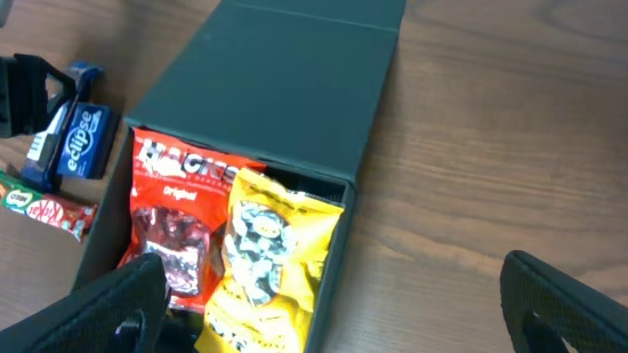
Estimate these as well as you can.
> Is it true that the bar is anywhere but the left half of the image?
No
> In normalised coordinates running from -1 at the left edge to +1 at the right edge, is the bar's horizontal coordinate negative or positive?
Negative
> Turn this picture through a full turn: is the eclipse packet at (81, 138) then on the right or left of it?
Left
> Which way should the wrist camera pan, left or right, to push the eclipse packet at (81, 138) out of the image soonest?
Right
